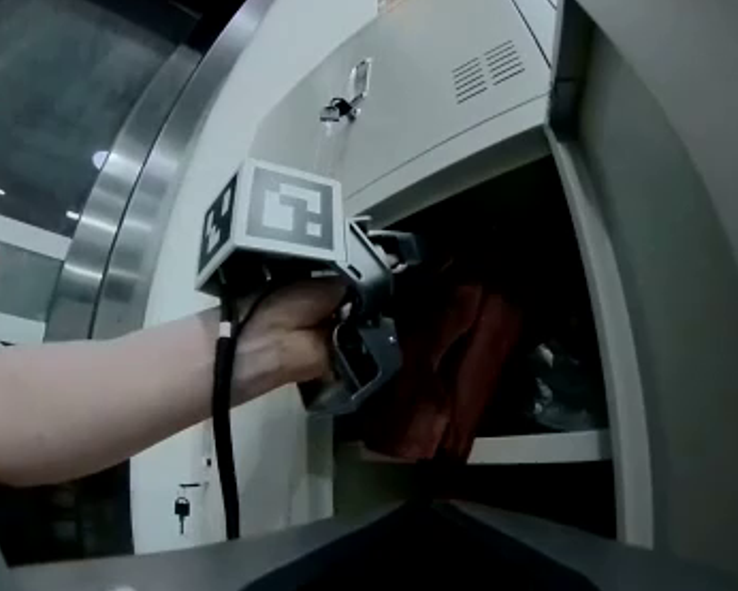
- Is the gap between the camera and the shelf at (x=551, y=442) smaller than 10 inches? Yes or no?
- Yes.
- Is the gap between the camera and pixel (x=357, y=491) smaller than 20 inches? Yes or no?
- Yes.
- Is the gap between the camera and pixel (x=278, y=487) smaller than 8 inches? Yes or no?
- No.
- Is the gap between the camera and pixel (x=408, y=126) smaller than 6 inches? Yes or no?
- No.
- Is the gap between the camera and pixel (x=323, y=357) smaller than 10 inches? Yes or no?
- Yes.
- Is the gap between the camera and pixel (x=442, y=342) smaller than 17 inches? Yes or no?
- Yes.
